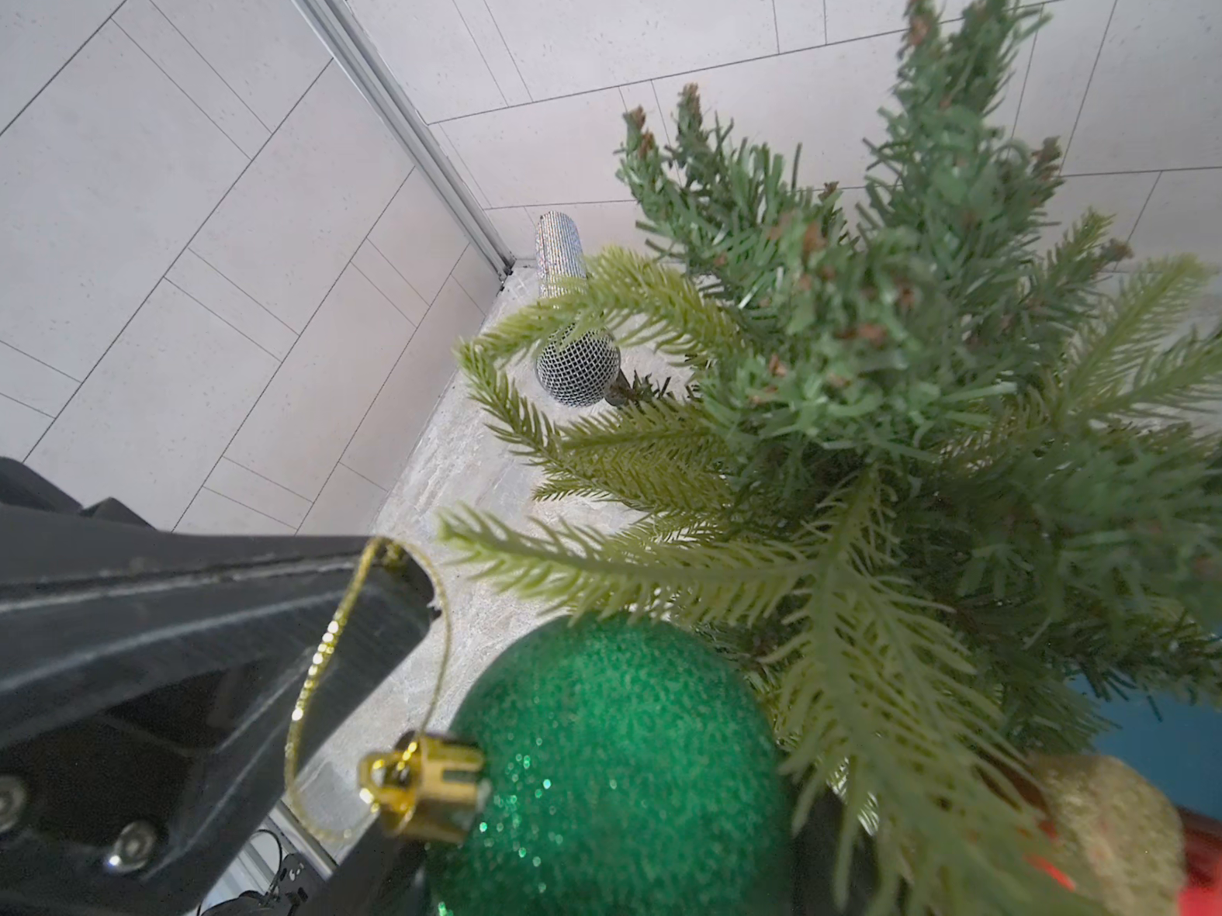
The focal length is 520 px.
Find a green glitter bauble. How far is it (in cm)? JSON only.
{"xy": [637, 814], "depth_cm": 6.5}
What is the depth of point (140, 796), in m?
0.101
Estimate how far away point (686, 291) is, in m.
0.140
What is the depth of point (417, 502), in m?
0.687
